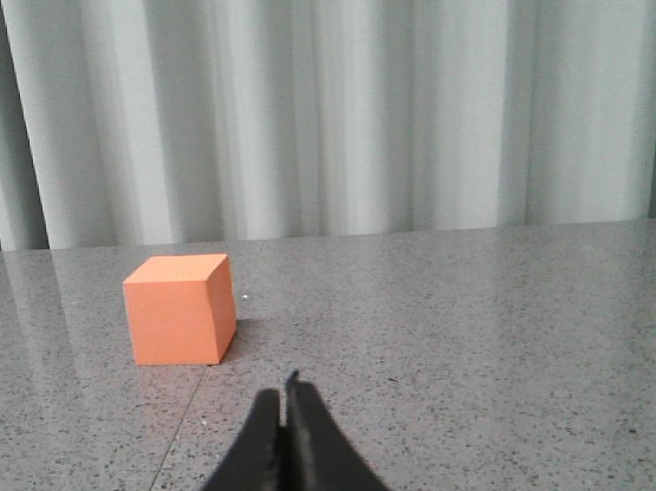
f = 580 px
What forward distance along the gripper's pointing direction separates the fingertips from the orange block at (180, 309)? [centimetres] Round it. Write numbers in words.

twenty-six centimetres

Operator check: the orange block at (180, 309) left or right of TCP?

left

